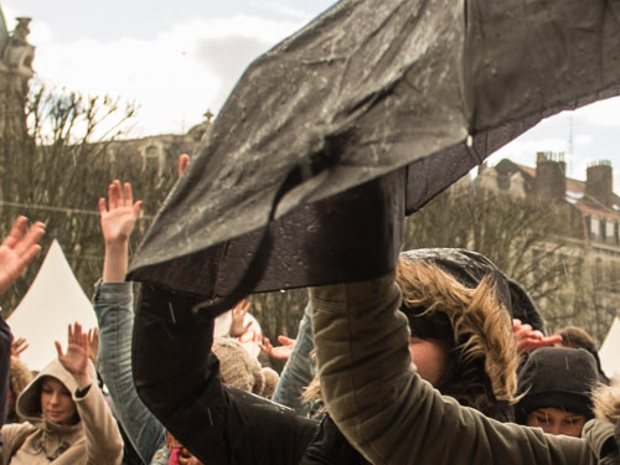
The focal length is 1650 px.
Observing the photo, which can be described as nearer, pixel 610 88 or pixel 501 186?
pixel 610 88

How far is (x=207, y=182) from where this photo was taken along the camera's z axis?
6.41 feet

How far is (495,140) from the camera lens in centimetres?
247

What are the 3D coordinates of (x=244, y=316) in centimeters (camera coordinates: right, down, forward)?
(-28, 37, 746)

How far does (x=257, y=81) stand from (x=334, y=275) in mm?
512

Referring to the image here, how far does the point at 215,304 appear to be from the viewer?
8.19 feet

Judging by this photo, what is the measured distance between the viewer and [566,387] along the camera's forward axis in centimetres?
486

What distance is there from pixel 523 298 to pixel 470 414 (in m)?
1.63

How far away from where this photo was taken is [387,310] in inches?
108

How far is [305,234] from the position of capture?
247cm

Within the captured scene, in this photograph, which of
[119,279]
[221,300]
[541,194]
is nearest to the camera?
[221,300]

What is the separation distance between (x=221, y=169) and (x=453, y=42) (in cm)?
37

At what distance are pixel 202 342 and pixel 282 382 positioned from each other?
2001 mm

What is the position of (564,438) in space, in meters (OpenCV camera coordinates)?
(0.47, 0.38, 3.02)

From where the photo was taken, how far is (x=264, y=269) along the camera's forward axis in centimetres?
233

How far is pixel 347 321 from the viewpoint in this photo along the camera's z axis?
2742 millimetres

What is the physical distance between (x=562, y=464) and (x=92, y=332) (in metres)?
3.40

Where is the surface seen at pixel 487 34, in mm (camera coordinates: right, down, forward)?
(182, -204, 1702)

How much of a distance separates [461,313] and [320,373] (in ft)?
3.50

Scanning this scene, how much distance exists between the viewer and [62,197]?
31.8 meters

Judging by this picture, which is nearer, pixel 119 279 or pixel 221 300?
pixel 221 300

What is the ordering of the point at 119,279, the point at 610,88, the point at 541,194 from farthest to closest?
the point at 541,194
the point at 119,279
the point at 610,88

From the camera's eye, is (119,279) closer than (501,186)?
Yes
